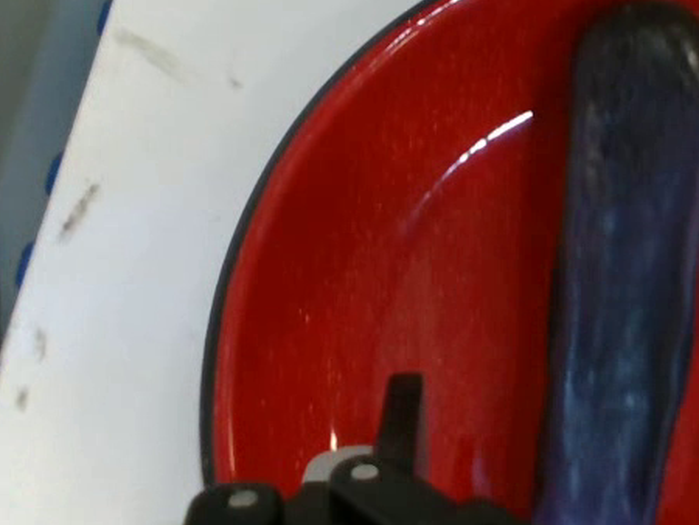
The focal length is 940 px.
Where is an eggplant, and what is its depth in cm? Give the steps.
Pixel: (636, 249)
Endpoints: (554, 269), (696, 281)
Size in pixels = √((696 - 554)² + (281 - 269)²) = 143 px
Physical size ≈ 3.4 cm
Distance from the camera = focal length · physical size / size in pixels = 940 · 3.4 / 143 = 22.3 cm
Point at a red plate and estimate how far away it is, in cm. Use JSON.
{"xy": [378, 297], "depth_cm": 25.7}
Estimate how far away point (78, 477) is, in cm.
25.2
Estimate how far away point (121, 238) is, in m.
0.27
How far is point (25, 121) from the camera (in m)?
0.57
